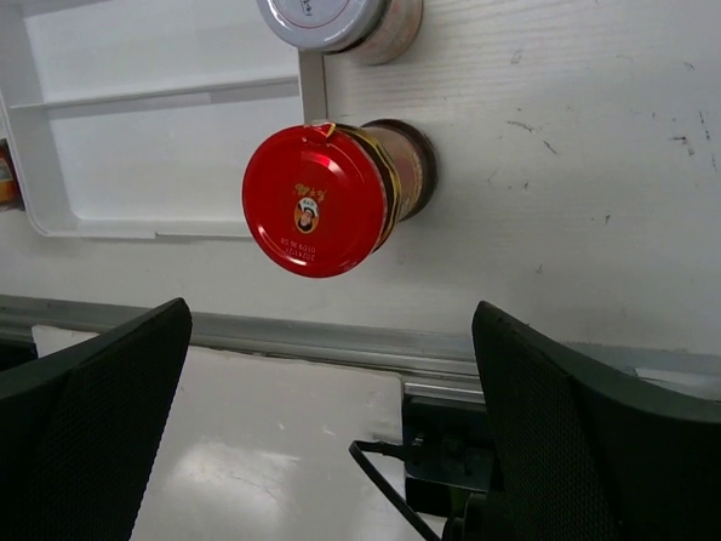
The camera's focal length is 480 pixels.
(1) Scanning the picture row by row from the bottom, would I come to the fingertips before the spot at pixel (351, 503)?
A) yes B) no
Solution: B) no
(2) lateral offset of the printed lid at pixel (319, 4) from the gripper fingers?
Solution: Left by 9 mm
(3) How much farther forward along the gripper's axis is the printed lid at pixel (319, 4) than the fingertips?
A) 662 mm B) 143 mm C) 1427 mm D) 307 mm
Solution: B) 143 mm
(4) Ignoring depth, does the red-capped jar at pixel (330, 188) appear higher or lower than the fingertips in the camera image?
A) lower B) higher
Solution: B) higher
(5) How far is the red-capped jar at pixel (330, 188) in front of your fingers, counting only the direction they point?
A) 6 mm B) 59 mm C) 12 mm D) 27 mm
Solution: B) 59 mm
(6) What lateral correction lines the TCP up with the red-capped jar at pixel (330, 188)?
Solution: Left by 2 mm
